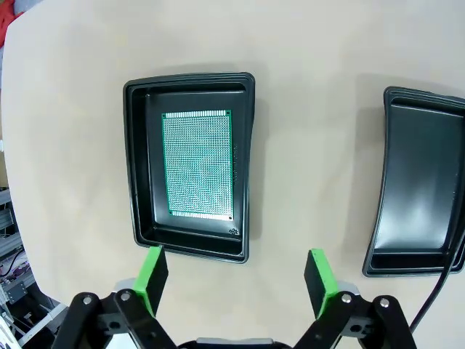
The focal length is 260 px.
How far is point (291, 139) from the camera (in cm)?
25.4
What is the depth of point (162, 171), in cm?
29.4
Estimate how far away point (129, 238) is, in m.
0.33
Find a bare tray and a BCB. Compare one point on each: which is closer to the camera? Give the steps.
Bare tray: at (418, 189), depth ≈ 23.2 cm
BCB: at (197, 163), depth ≈ 28.2 cm
Compare the depths: 23.2 < 28.2
Closer: bare tray
